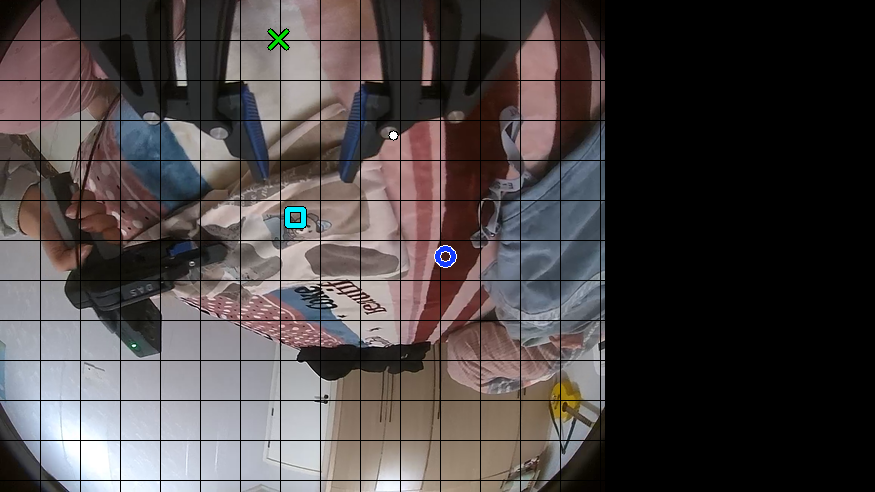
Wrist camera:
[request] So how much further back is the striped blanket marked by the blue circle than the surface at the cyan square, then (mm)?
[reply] 77
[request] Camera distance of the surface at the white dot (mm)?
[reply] 77
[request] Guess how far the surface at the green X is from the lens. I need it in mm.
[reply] 103
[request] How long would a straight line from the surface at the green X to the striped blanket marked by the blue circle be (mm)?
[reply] 313
